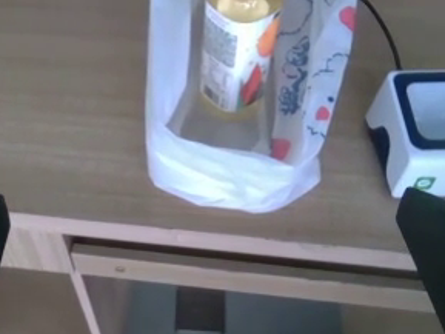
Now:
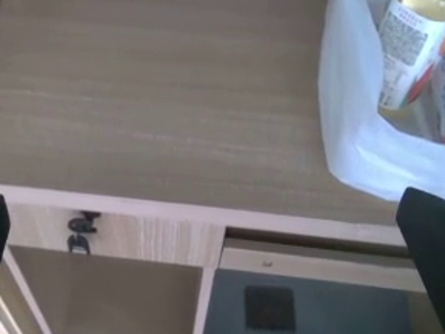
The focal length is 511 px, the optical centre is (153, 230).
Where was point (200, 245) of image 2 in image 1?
[47, 252]
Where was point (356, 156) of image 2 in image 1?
[158, 161]
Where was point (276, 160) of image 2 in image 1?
[105, 166]
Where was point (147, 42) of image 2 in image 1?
[3, 48]
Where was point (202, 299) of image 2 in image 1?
[84, 303]
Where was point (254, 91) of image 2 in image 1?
[100, 96]
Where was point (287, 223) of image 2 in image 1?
[105, 230]
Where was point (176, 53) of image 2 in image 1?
[30, 58]
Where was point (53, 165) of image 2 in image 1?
out of view
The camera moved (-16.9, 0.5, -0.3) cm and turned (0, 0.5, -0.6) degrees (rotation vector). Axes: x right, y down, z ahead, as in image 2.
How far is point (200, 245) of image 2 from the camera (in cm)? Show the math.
In image 1: (47, 252)
Lens distortion: small
Corrected for the turn = (47, 252) rotated by (0, -0.5, 0.6) degrees = (42, 251)
Parallax in x = 42 - 200 = -158 px
Pixels from centre = 42 - 153 = -111 px
Depth = (focal length * move right - pixels from centre * move ahead) / parallax = (511 * (-16.9) - (-111) * (-0.3)) / (-158) = (-8635.9 - 33.3) / (-158) = -8669.2 / (-158) = 54.9 cm
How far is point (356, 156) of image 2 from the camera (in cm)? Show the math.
In image 1: (158, 161)
Lens distortion: small
Corrected for the turn = (158, 161) rotated by (0, -0.5, 0.6) degrees = (154, 161)
Parallax in x = 154 - 356 = -202 px
Pixels from centre = 154 - 153 = 1 px
Depth = (focal length * move right - pixels from centre * move ahead) / parallax = (511 * (-16.9) - 1 * (-0.3)) / (-202) = (-8635.9 - (-0.3)) / (-202) = -8635.6 / (-202) = 42.8 cm
